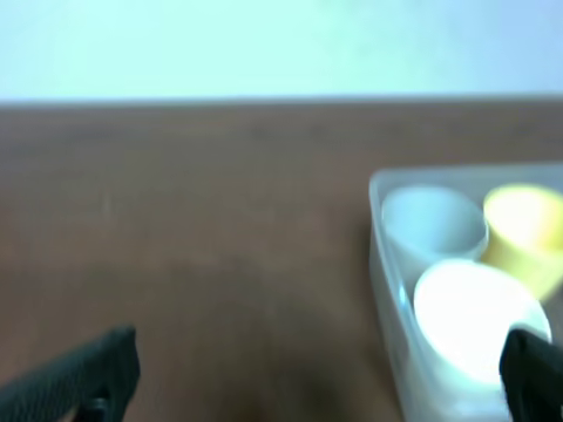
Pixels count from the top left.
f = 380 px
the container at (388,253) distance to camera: 24 cm
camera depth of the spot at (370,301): 32 cm
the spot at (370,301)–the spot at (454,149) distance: 28 cm
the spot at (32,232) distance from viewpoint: 41 cm
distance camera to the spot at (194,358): 29 cm
